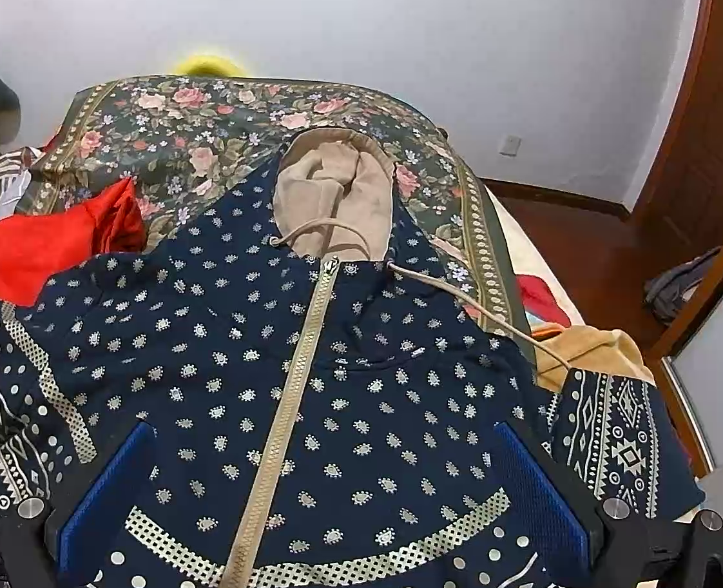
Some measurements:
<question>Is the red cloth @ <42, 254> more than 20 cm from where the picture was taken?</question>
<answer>Yes</answer>
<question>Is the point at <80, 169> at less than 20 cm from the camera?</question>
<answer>No</answer>
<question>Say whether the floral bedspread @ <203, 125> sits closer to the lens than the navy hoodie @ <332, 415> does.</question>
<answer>No</answer>
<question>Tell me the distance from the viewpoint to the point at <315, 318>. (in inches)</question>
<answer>12.3</answer>
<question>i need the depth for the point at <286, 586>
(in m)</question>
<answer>0.156</answer>
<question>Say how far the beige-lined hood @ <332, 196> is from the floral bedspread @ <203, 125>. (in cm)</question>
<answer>34.6</answer>
